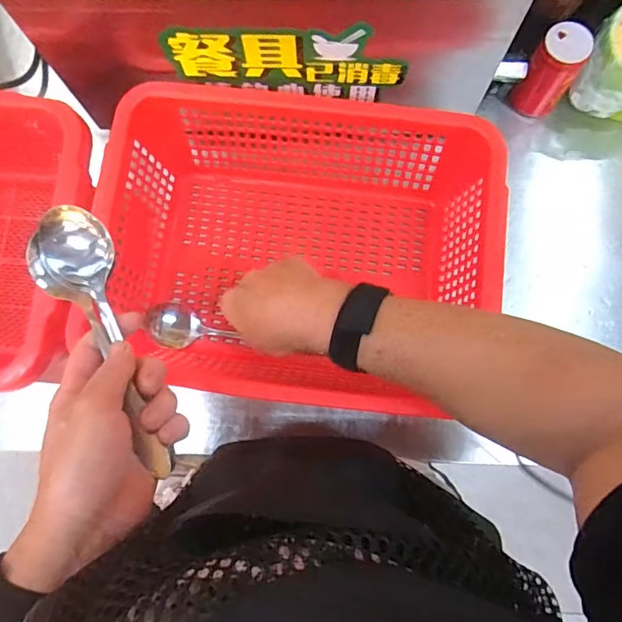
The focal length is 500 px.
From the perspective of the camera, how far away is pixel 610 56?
489mm

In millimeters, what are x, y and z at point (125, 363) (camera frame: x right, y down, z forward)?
(-119, 34, 322)

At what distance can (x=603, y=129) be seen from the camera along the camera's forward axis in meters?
0.58

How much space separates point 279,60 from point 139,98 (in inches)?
5.09

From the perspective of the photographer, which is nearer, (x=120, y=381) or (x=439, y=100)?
(x=120, y=381)

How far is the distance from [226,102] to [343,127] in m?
0.11

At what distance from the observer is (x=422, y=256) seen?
510 mm

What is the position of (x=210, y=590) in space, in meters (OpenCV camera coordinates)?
(-0.034, 0.094, 0.169)

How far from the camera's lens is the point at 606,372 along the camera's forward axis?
0.854 ft

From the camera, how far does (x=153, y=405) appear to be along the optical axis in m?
0.33

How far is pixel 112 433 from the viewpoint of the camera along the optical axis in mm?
285

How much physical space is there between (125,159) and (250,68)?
5.34 inches

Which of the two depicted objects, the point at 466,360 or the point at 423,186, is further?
the point at 423,186

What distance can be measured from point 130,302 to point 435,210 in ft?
1.02

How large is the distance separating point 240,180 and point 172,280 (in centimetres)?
12.9

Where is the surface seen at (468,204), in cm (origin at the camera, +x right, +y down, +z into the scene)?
(14.4, -9.8, 46.1)

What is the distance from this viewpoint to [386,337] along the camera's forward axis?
331 mm

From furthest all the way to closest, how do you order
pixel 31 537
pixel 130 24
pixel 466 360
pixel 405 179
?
1. pixel 405 179
2. pixel 130 24
3. pixel 466 360
4. pixel 31 537

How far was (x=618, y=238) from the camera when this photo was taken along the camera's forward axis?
21.58 inches

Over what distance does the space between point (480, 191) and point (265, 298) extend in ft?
0.71

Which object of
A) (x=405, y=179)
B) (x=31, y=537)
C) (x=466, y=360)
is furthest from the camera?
(x=405, y=179)

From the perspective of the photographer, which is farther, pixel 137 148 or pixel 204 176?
pixel 204 176

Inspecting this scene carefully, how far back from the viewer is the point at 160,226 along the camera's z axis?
1.674 feet
